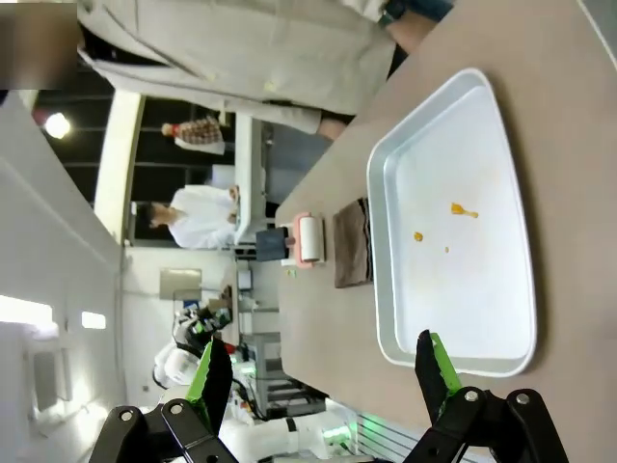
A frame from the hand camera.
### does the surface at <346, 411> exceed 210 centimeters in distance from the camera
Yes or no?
No

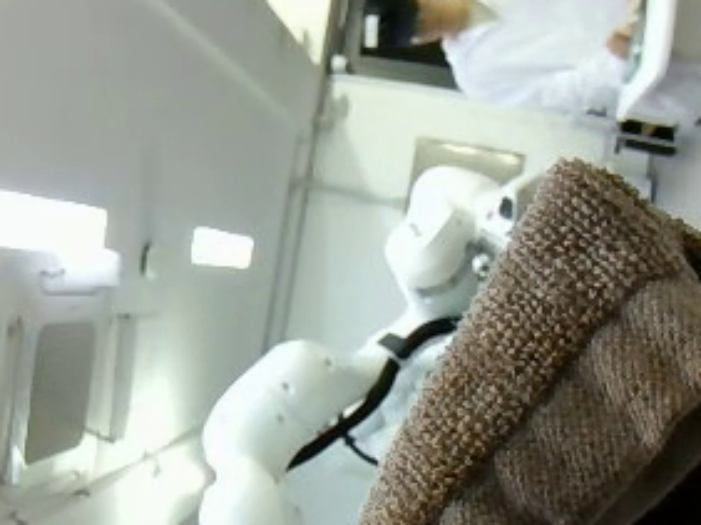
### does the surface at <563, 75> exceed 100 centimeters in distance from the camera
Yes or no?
Yes

